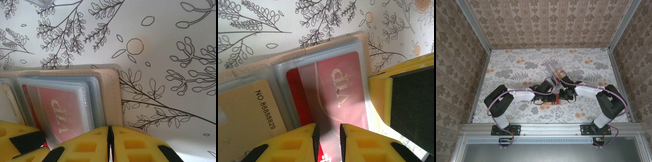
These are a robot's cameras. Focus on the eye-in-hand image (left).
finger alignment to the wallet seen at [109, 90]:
Left by 1 millimeter; up by 32 millimeters
